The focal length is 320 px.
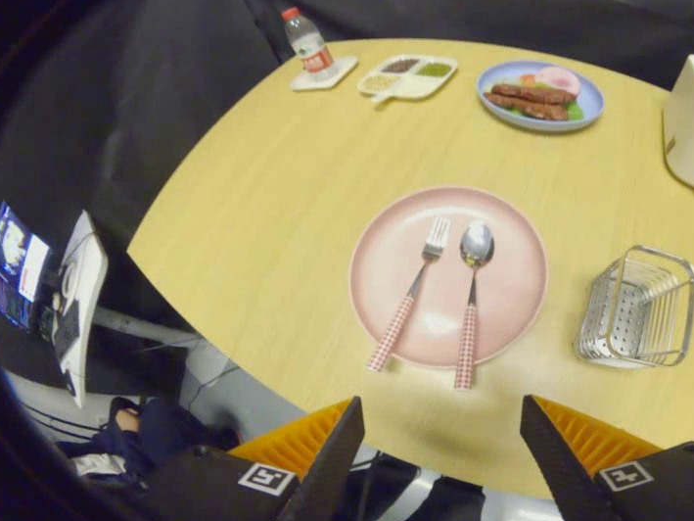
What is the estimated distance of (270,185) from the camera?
454 mm

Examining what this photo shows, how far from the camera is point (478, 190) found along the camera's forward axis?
30.1 cm

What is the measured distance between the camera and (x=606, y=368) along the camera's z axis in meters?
0.196

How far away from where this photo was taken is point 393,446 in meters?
0.246

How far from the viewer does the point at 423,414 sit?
249 millimetres

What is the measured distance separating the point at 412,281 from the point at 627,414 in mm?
267

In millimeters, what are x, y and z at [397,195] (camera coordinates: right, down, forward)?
(58, -88, 364)

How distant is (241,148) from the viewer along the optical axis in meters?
0.534

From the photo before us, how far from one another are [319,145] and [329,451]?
17.92 inches

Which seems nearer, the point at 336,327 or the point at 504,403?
the point at 504,403

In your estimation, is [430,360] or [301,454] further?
[430,360]

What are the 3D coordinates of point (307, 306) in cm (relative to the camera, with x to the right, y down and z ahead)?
(-4.5, 5.6, 34.4)

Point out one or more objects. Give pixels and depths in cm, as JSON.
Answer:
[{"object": "spoon", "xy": [471, 301], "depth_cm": 26.7}, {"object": "fork", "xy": [409, 293], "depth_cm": 28.7}, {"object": "bottle", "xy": [307, 43], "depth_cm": 44.5}, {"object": "round wooden table", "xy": [265, 198], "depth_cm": 44.6}, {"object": "divided tray", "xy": [408, 76], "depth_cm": 45.7}, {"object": "pink plate", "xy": [500, 237], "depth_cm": 29.0}]

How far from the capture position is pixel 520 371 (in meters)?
0.232

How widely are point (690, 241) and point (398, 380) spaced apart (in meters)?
0.384

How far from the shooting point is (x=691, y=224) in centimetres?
20.3

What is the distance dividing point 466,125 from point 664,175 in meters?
0.297

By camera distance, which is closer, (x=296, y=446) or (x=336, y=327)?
(x=296, y=446)
